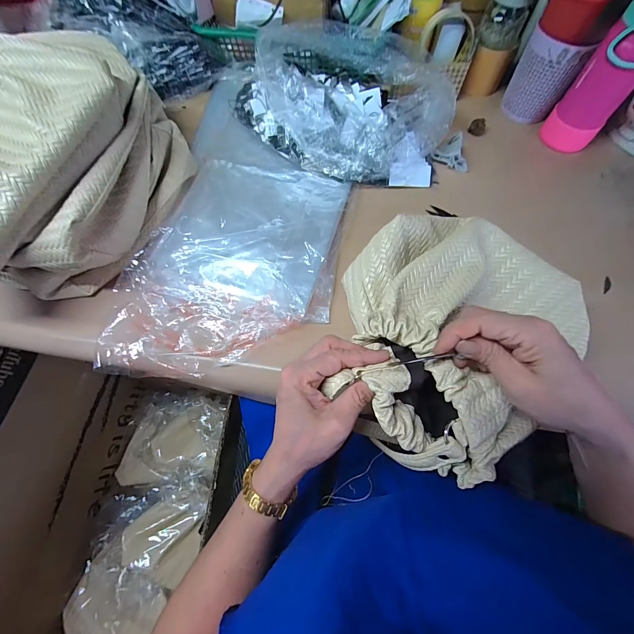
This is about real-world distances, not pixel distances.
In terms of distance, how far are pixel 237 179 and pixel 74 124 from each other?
0.21 m

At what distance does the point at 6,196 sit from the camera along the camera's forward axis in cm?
31.0

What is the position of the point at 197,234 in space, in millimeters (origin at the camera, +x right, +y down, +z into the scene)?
(-165, -115, 436)

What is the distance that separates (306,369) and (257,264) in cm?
21.7

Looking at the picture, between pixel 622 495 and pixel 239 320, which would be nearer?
pixel 622 495

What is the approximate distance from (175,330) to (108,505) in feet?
2.73

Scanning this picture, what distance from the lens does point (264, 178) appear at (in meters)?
0.49

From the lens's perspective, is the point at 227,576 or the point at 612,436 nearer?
the point at 612,436

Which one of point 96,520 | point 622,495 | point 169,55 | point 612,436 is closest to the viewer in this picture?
point 612,436

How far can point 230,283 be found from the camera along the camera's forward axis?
0.41 m

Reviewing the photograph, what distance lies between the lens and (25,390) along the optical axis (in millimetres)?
591

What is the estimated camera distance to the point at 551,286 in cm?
34.1

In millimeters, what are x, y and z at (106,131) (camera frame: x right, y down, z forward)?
(-260, -230, 390)

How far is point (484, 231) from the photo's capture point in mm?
349

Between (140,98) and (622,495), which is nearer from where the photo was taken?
(622,495)

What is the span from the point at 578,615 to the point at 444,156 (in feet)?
1.76

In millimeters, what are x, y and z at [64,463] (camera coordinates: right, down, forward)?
(-585, 339, 727)

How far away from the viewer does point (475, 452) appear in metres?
0.25

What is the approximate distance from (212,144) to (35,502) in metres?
0.81

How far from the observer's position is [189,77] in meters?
0.55

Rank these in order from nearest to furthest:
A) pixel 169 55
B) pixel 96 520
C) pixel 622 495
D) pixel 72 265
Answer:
pixel 622 495 < pixel 72 265 < pixel 169 55 < pixel 96 520

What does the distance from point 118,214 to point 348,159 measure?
323 millimetres

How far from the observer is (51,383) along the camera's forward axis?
64.1 cm
